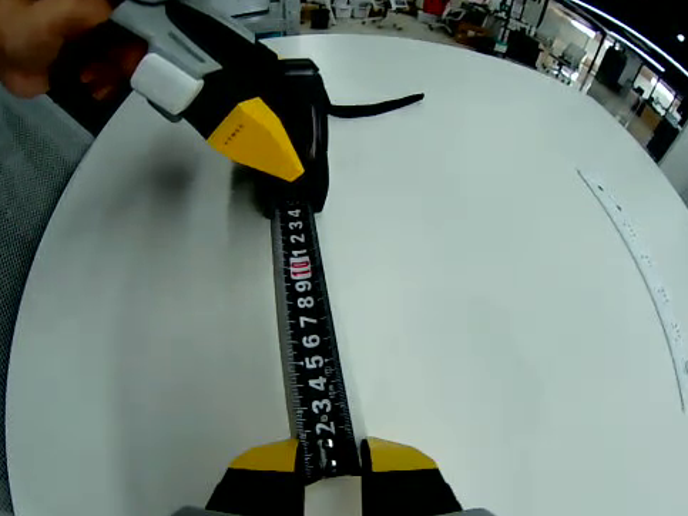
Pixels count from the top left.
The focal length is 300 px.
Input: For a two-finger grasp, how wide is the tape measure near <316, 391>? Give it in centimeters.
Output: Around 2.3 centimeters
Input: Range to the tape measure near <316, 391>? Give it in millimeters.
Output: Around 117 millimeters
